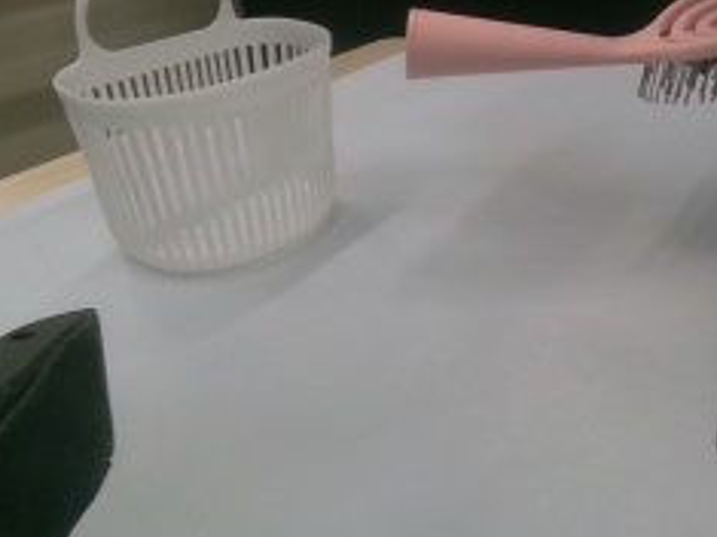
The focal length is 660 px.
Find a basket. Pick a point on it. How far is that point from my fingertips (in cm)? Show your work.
Where the fingertips would meet: at (402, 336), depth ≈ 11.4 cm
Basket: at (199, 108), depth ≈ 27.8 cm
Forward = object depth − fingertip depth = 27.8 − 11.4 = 16.4 cm
Right of the fingertips ≈ -7.1 cm
Down from the fingertips ≈ -8.5 cm
Straight-line distance = √(forward² + right² + down²) = √(16.4² + (-7.1)² + (-8.5)²) = 19.8 cm
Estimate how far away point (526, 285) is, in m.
0.308
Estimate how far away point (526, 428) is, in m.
0.237
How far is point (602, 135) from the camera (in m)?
0.440
